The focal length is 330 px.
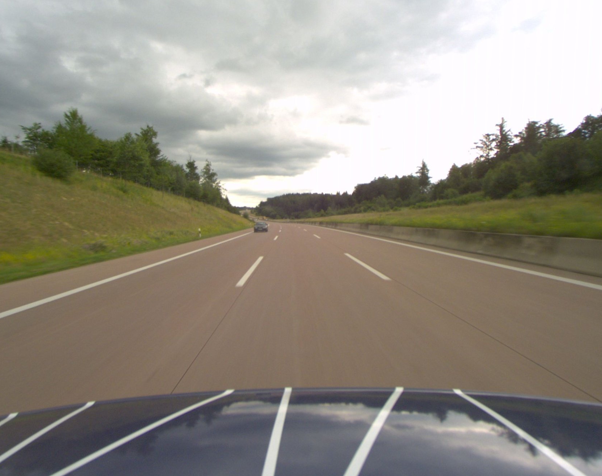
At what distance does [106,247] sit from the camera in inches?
694

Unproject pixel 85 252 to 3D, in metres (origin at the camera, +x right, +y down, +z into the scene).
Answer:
(-11.26, 0.74, 16.70)

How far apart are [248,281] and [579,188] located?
6497 centimetres

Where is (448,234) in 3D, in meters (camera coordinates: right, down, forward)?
(6.60, -0.19, 15.12)

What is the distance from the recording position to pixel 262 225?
43.0 m

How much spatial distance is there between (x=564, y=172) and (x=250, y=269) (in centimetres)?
6514

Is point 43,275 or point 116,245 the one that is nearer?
point 43,275

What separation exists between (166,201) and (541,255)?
5635cm

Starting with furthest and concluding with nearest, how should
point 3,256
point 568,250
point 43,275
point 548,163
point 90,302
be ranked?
point 548,163 > point 3,256 > point 43,275 > point 568,250 > point 90,302

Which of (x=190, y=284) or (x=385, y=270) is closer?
(x=190, y=284)

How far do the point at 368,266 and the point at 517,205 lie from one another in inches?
2097

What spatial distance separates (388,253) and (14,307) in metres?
12.7

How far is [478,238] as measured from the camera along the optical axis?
12672mm

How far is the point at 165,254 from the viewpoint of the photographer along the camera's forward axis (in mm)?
16845

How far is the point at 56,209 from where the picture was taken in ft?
74.8

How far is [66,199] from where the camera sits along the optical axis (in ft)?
85.5

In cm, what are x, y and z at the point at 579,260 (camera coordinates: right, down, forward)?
(676, 54, 832)

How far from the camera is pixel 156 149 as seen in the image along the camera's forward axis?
75.1 metres

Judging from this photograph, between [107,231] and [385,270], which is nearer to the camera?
[385,270]

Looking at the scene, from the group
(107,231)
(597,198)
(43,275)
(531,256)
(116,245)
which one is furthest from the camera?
(597,198)

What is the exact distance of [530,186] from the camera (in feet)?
224

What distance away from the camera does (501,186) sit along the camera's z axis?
2879 inches

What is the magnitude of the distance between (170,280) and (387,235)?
17.8m
